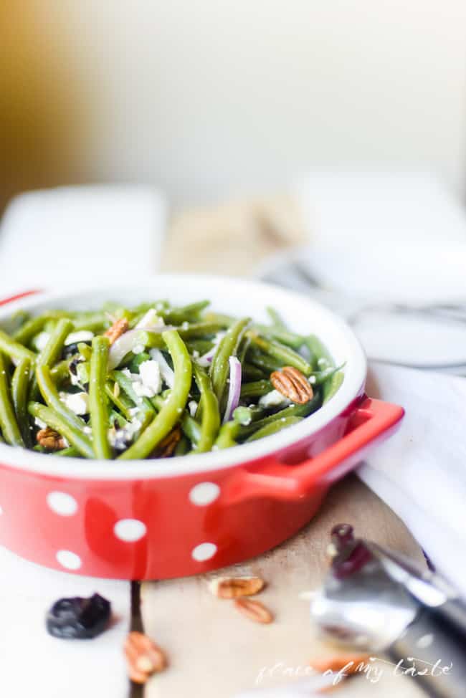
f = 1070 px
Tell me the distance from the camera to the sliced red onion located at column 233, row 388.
58.9 centimetres
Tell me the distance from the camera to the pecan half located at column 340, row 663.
49.4 centimetres
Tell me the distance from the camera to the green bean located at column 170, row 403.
55.3 centimetres
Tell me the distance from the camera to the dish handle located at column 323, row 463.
50.5 centimetres
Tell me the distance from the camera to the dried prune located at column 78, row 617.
51.1 centimetres
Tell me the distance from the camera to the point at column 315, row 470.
50.0 centimetres
